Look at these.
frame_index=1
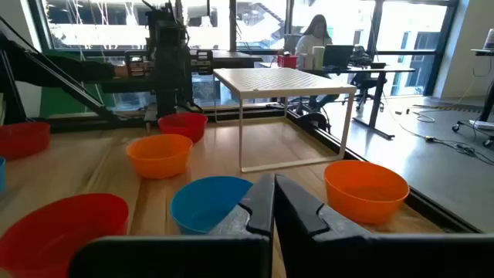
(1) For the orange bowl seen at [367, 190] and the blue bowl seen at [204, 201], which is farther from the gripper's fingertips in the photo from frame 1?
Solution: The orange bowl
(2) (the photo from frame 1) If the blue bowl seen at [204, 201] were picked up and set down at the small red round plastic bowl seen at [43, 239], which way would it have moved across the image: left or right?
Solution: Left
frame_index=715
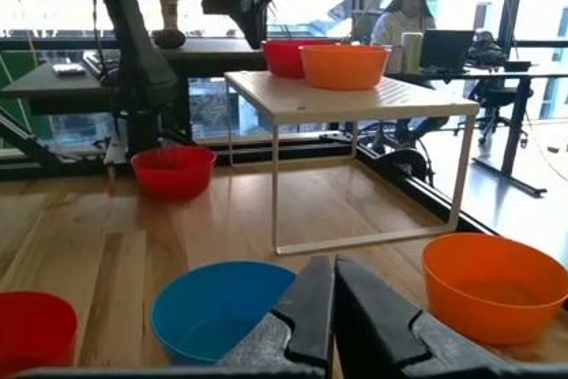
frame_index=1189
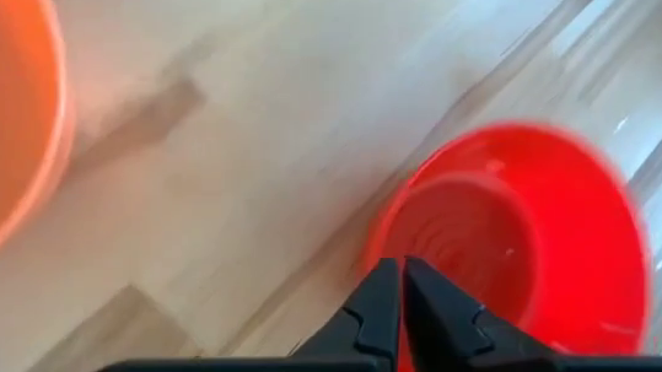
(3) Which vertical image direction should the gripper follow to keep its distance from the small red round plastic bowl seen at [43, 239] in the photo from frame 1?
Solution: Up
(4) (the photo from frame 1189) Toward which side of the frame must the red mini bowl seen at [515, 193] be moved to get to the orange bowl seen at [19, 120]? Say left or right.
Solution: Left
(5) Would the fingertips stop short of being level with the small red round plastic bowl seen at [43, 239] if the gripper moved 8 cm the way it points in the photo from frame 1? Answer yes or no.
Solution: Yes
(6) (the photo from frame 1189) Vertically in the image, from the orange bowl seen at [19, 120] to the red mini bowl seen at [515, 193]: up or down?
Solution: Down
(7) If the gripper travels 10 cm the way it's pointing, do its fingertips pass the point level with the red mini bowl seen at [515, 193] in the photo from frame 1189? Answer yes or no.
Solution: Yes
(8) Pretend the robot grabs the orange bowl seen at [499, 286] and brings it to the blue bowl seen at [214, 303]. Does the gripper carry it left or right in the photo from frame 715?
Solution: Left
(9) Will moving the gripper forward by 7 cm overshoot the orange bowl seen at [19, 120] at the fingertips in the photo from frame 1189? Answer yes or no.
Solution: Yes
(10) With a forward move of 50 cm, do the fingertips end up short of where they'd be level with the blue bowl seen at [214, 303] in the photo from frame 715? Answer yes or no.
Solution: No
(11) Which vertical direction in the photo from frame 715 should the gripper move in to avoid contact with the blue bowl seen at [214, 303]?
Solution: Up
